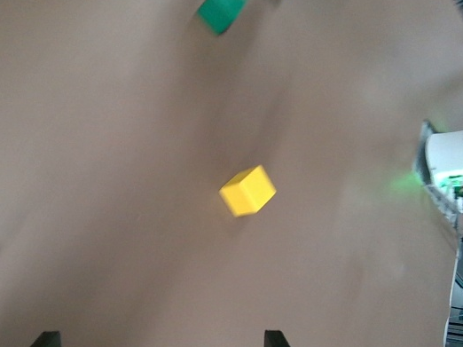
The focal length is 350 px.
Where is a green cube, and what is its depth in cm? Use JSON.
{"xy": [222, 8], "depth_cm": 51.6}
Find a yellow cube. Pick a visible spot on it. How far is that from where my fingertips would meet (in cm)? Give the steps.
Where the fingertips would meet: pixel (163, 337), depth ≈ 16.4 cm
Yellow cube: pixel (247, 190), depth ≈ 48.3 cm
Forward = object depth - fingertip depth = 48.3 - 16.4 = 31.9 cm
Right of the fingertips ≈ 9.8 cm
Down from the fingertips ≈ -8.6 cm
Distance = sqrt(forward^2 + right^2 + down^2) = sqrt(31.9^2 + 9.8^2 + (-8.6)^2) = 34.5 cm
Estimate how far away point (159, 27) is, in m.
0.51
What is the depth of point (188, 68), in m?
0.53
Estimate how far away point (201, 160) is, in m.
0.52
